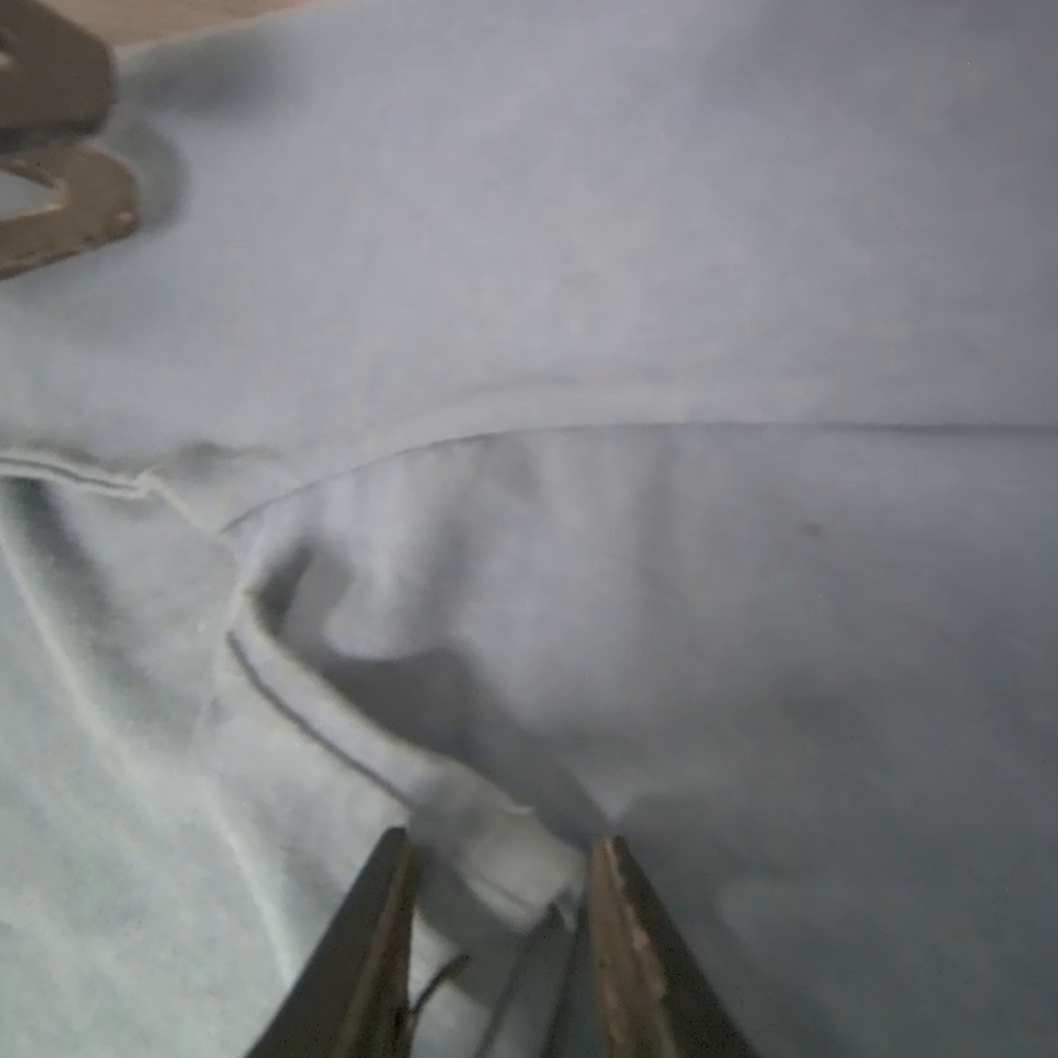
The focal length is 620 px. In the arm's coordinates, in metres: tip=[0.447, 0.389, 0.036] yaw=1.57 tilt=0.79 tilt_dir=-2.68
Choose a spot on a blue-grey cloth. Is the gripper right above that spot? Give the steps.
Blue-grey cloth: at (722, 412)
Spot straight below the gripper: (506, 860)
Gap right in the image ≈ 0.037 m
Gap up in the image ≈ 0.065 m
Image right, in the arm's axes = (cos(yaw), sin(yaw)) = (cos(1.57), sin(1.57)) = (0.001, 1.000)
Image up, in the arm's axes = (-sin(yaw), cos(yaw)) = (-1.000, 0.001)
Move = gap right · image right + gap up · image up = 0.037 · (0.001, 1.000) + 0.065 · (-1.000, 0.001) = (-0.065, 0.037) m
New position = tip + move = (0.447, 0.389) + (-0.065, 0.037) = (0.382, 0.426) m
Distance to move = √((-0.065)² + 0.037²) = 0.075 m
Lined up (within 0.02 m)? 0.075 ≥ 0.02, so no
